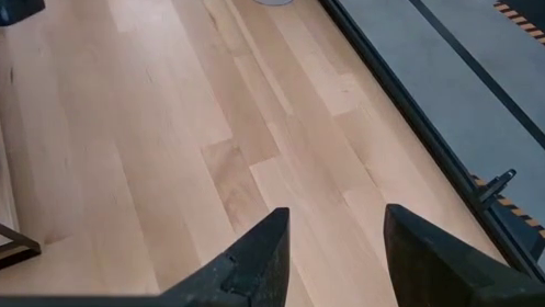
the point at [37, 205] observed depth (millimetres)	408
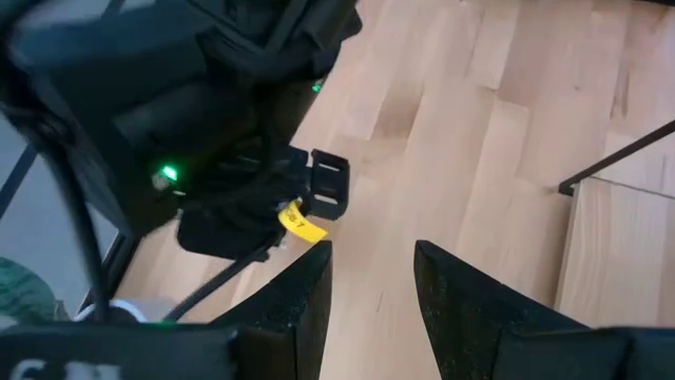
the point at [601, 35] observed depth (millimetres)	468
